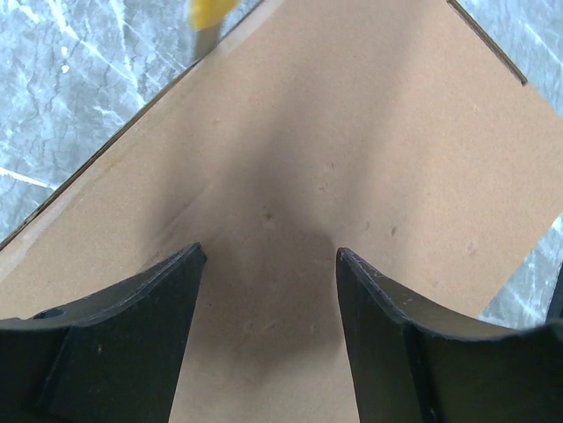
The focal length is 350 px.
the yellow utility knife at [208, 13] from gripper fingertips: 94 mm.
